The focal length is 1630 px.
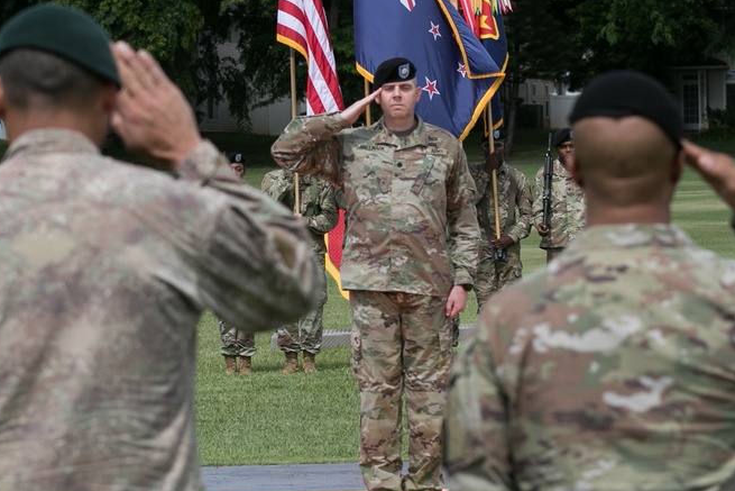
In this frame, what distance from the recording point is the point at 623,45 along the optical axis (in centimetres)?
7752

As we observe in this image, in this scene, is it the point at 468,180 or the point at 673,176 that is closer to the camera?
the point at 673,176

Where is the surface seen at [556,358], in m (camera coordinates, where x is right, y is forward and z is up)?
(0.38, 3.24, -0.23)

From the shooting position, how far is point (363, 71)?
1320cm

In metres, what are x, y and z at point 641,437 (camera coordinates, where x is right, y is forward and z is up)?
(0.54, 3.21, -0.38)

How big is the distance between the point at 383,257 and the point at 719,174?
16.8 feet

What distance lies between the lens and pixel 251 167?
61276 mm

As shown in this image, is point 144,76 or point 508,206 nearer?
point 144,76

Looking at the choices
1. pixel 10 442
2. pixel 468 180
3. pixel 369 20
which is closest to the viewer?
pixel 10 442

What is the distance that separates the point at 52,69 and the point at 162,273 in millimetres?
496

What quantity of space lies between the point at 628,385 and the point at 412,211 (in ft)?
17.5

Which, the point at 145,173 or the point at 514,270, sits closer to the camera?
the point at 145,173

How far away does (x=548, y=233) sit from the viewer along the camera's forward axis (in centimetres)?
1591

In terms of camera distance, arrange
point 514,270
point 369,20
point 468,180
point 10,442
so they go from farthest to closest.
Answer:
point 514,270 > point 369,20 > point 468,180 > point 10,442

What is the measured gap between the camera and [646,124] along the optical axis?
11.0 ft

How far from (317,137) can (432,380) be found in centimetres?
140

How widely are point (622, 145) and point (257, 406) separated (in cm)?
1040

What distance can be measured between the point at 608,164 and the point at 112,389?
1106 mm

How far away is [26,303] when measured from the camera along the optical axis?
3087 mm

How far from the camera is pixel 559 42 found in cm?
7723

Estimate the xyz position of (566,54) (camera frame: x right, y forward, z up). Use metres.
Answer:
(9.45, 77.11, 9.07)

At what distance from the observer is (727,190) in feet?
11.3

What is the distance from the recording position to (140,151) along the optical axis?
3.51 meters
